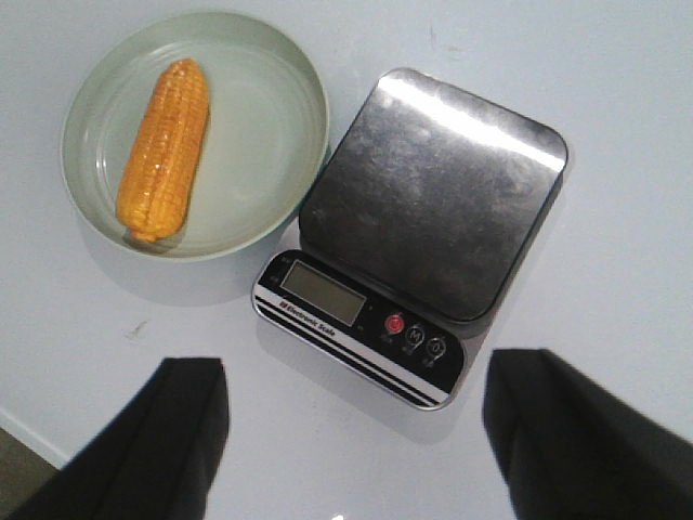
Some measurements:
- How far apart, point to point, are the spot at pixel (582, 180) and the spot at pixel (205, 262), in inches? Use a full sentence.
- The vector from the spot at pixel (582, 180) to the spot at pixel (205, 262) has a length of 10.7 in.
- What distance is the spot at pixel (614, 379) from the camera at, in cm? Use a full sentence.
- The camera is separated from the spot at pixel (614, 379) by 33.4 cm.
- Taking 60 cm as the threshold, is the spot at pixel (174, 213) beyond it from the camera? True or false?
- false
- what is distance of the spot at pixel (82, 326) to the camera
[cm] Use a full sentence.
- The z-distance from the camera to the spot at pixel (82, 326) is 38.0 cm.
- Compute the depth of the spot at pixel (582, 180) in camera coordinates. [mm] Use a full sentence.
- In camera coordinates, the spot at pixel (582, 180) has a depth of 374 mm.
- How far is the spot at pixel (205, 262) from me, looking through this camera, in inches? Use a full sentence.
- From the viewpoint of this photo, the spot at pixel (205, 262) is 15.1 in away.
